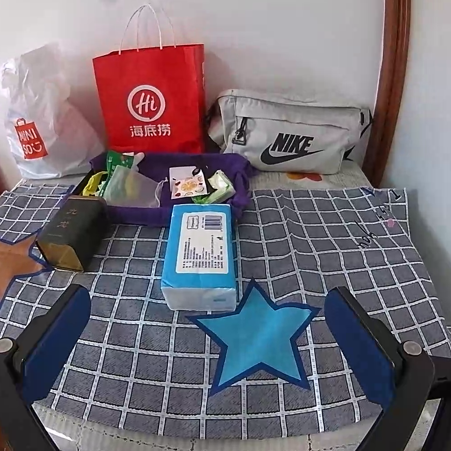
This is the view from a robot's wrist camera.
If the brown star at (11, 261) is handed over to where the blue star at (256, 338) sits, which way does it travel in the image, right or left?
right
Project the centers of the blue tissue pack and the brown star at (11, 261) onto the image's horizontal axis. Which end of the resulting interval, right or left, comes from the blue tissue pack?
right
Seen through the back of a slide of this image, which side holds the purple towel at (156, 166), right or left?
right
